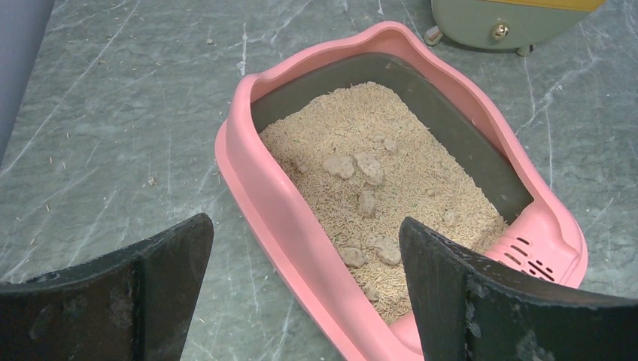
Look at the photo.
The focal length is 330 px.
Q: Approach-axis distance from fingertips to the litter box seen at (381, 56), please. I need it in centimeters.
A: 29.6
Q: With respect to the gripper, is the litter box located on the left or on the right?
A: right
